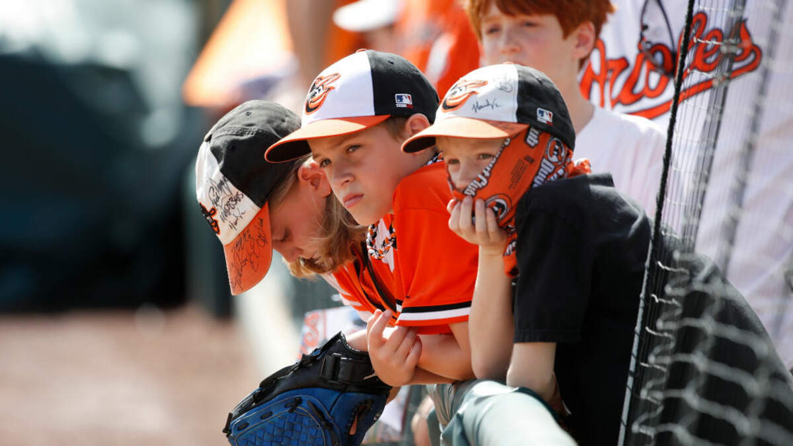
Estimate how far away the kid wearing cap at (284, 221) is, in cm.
1046.1
